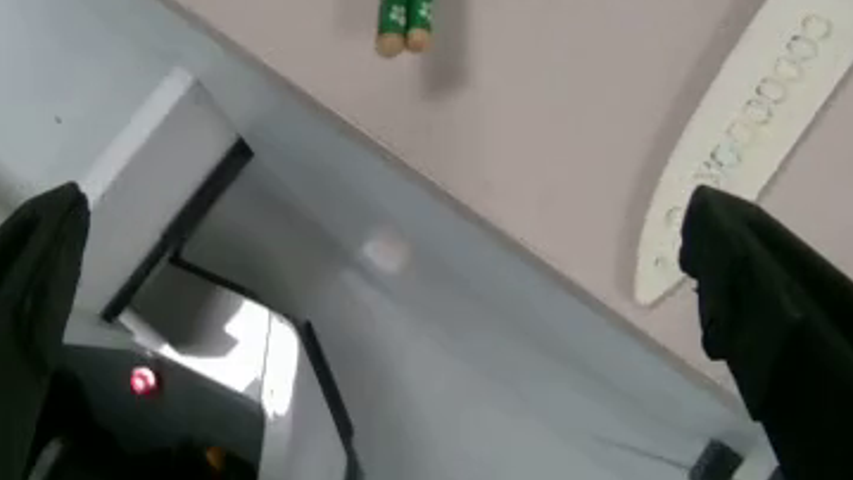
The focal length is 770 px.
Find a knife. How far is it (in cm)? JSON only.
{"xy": [818, 22], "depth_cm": 21.1}
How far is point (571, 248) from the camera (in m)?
0.215
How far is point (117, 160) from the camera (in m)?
0.533
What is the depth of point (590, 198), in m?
0.217
